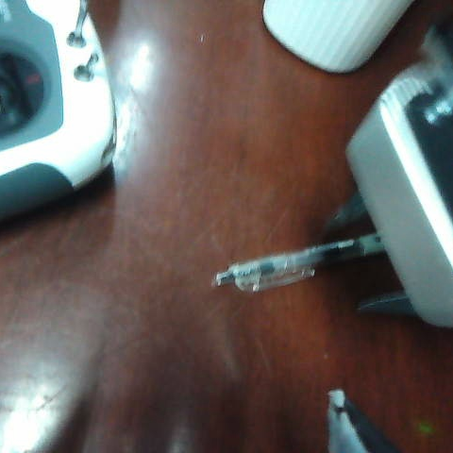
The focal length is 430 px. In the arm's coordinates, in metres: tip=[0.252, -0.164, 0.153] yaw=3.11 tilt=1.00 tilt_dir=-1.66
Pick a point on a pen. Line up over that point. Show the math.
Pen: at (270, 270)
Spot straight below the gripper: (155, 429)
Offset right in the picture ≈ 0.058 m
Offset up in the picture ≈ 0.081 m
Picture right, in the arm's axes = (cos(yaw), sin(yaw)) = (cos(3.11), sin(3.11)) = (-1.000, 0.032)
Picture up, in the arm's axes = (-sin(yaw), cos(yaw)) = (-0.032, -1.000)
Move = offset right × picture right + offset up × picture up = 0.058 × (-1.000, 0.032) + 0.081 × (-0.032, -1.000) = (-0.061, -0.079) m
Target = tip + move = (0.252, -0.164) + (-0.061, -0.079) = (0.191, -0.243) m
Length of the move = √((-0.061)² + (-0.079)²) = 0.100 m
Already lined up (within 0.02 m)? 0.100 ≥ 0.02, so no
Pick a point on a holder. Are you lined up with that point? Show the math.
Holder: at (331, 32)
Spot straight below the gripper: (155, 429)
Offset right in the picture ≈ 0.095 m
Offset up in the picture ≈ 0.228 m
Picture right, in the arm's axes = (cos(yaw), sin(yaw)) = (cos(3.11), sin(3.11)) = (-1.000, 0.032)
Picture up, in the arm's axes = (-sin(yaw), cos(yaw)) = (-0.032, -1.000)
Move = offset right × picture right + offset up × picture up = 0.095 × (-1.000, 0.032) + 0.228 × (-0.032, -1.000) = (-0.102, -0.225) m
Target = tip + move = (0.252, -0.164) + (-0.102, -0.225) = (0.150, -0.389) m
Length of the move = √((-0.102)² + (-0.225)²) = 0.247 m
Lined up (within 0.02 m)? 0.247 ≥ 0.02, so no
